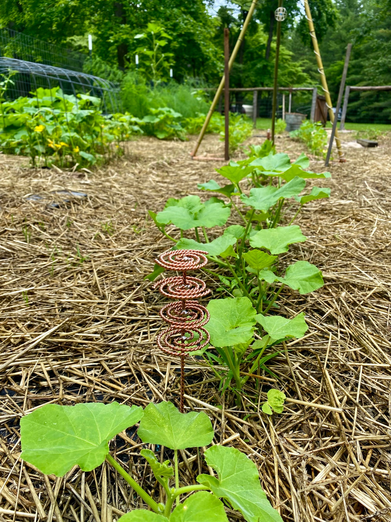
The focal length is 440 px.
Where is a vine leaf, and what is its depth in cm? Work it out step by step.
Pixel: (72, 435)
Endpoints: (22, 449), (142, 415)
Apparent size = √((142 − 22)² + (449 − 415)²) = 125 px
True size ≈ 15.2 cm
Distance from the camera = focal length × true size / apparent size = 440 × 15.2 / 125 = 53.5 cm
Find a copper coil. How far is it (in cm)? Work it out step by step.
Pixel: (181, 287)
Endpoints: (153, 286), (209, 290)
Apparent size = √((209 − 153)² + (290 − 286)²) = 56 px
True size ≈ 8.4 cm
Distance from the camera = focal length × true size / apparent size = 440 × 8.4 / 56 = 66.0 cm
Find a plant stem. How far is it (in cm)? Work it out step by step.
Pixel: (133, 484)
Endpoints: (106, 454), (159, 511)
Apparent size = √((159 − 106)² + (511 − 454)²) = 78 px
True size ≈ 9.2 cm
Distance from the camera = focal length × true size / apparent size = 440 × 9.2 / 78 = 51.9 cm
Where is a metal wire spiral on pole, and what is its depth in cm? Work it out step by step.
Pixel: (184, 308)
Endpoints: (183, 250), (183, 411)
Apparent size = 411 − 250 = 161 px
True size ≈ 24.1 cm
Distance from the camera = focal length × true size / apparent size = 440 × 24.1 / 161 = 65.9 cm
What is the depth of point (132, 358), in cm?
80.1
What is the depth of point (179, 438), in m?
0.569
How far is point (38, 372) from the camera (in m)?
0.763
